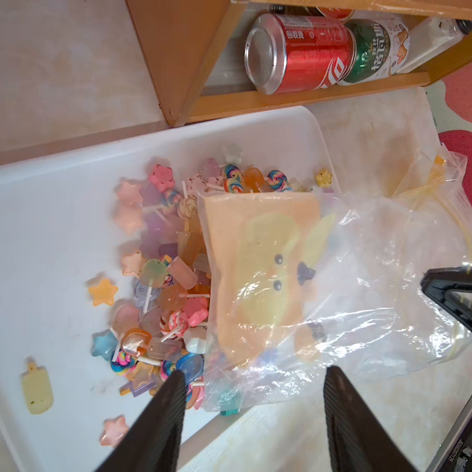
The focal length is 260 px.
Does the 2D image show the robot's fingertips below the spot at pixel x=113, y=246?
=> Yes.
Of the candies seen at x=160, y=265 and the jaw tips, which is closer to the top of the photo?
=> The candies seen at x=160, y=265.
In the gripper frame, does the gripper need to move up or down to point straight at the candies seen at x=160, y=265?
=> Down.
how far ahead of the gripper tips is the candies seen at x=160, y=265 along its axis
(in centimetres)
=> Around 12.8 cm.
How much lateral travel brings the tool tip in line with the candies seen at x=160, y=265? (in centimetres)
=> 7.8 cm to the left.
